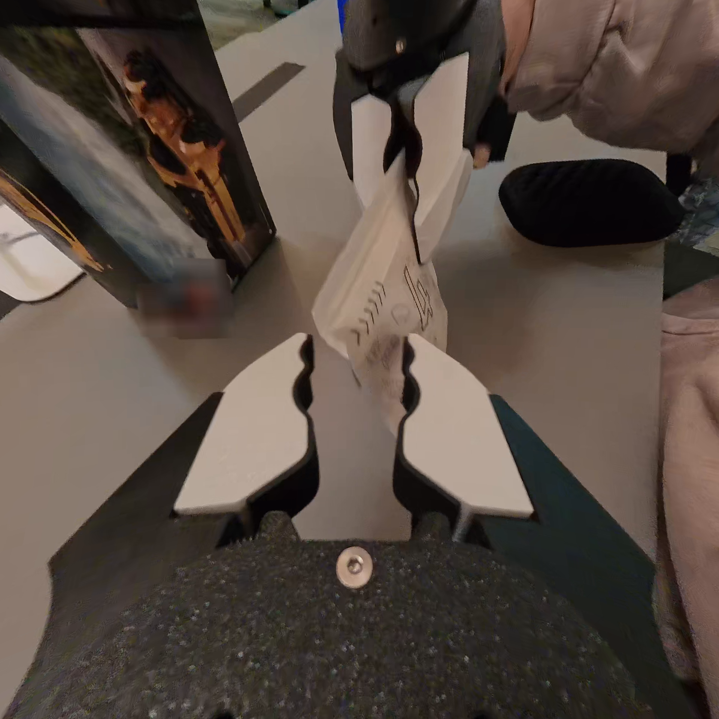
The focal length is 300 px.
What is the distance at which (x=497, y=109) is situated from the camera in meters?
0.161

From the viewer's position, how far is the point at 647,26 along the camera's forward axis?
0.646 ft

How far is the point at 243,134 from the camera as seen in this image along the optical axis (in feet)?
1.411

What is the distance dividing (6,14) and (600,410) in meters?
0.396

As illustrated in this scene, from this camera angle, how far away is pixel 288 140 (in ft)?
1.392

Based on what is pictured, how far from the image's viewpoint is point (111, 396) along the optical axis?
24.8 cm

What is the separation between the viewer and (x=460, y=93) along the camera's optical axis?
0.477 feet

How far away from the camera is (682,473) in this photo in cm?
19.4

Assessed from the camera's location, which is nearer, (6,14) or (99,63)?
(6,14)

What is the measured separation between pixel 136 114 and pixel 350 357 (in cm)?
19.5

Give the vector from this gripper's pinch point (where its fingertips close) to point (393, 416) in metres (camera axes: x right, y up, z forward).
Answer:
(0.018, -0.037, 0.006)

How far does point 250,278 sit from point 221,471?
274 millimetres

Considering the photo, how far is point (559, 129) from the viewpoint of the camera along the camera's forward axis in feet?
1.436

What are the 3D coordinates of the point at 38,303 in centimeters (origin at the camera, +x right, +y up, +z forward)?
(-31.2, 5.4, 29.2)

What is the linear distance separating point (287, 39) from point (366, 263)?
0.768 metres

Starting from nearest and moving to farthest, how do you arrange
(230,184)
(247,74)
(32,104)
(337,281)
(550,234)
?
(337,281) → (32,104) → (230,184) → (550,234) → (247,74)

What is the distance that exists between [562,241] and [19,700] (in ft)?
1.365

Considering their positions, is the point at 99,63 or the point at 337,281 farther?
the point at 99,63

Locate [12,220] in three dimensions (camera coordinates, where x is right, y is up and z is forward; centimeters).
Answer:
(-39.0, 15.6, 33.9)

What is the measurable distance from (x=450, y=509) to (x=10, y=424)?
13.45 inches

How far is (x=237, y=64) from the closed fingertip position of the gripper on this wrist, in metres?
0.682

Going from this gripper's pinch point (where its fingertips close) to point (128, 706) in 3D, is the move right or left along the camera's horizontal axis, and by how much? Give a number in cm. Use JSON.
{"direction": "left", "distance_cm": 2.7}

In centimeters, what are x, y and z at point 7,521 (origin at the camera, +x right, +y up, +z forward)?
(-24.0, -11.1, 20.6)

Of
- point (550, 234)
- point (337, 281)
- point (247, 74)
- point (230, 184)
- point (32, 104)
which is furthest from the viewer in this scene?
point (247, 74)

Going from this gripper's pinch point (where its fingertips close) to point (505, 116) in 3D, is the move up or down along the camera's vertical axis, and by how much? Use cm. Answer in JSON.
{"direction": "up", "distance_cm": 12.4}

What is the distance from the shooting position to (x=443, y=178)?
0.154 meters
